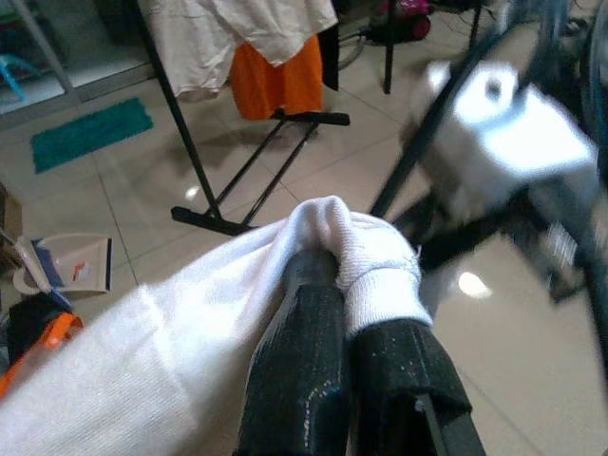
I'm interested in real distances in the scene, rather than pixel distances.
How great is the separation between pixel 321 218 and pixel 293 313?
37 mm

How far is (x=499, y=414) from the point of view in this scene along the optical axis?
819 mm

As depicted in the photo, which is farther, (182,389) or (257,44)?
(257,44)

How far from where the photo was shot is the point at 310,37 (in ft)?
3.524

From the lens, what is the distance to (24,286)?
104.8cm

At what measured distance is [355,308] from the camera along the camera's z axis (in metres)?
0.068

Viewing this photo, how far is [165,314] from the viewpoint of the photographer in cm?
8.9

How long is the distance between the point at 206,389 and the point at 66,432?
0.028 metres

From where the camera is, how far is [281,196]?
1.269m

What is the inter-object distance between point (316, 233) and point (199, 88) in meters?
1.062

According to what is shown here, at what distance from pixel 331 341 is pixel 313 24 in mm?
1155

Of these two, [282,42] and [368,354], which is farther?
[282,42]

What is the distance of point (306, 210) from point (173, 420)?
0.058 metres

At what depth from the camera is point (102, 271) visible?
1.151 m

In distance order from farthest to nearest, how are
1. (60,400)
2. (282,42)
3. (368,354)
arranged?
1. (282,42)
2. (60,400)
3. (368,354)

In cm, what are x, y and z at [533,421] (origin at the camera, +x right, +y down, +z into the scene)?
(47.4, 40.0, 80.4)

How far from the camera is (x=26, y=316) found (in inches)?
37.73

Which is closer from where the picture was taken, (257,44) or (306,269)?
(306,269)

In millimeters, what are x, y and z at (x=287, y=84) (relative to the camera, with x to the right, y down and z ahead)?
(-59, -467, 1247)

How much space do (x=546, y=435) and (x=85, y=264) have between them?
1.261 m

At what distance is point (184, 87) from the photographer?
103.3cm

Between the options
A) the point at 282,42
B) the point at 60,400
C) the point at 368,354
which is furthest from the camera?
the point at 282,42

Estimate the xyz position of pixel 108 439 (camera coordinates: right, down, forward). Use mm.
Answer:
(-41, 44, 81)
